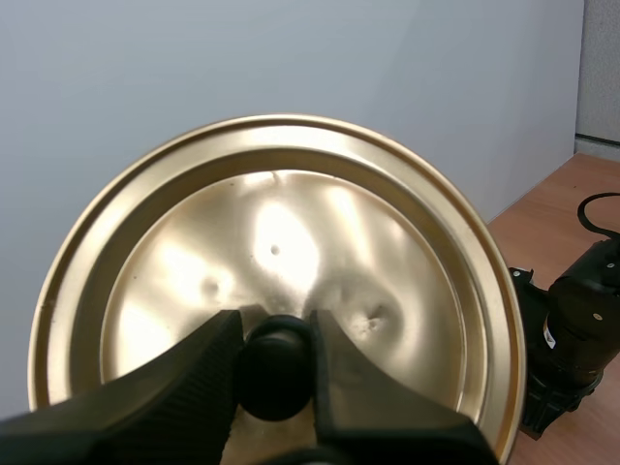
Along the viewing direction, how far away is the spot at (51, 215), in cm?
roughly 33.0 centimeters

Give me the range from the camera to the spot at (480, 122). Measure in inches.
roughly 22.5 inches

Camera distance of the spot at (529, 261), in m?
roughly 0.608 meters

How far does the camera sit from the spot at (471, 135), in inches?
roughly 22.6 inches

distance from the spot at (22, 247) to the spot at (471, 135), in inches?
roughly 22.7 inches

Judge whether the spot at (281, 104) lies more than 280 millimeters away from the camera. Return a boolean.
true

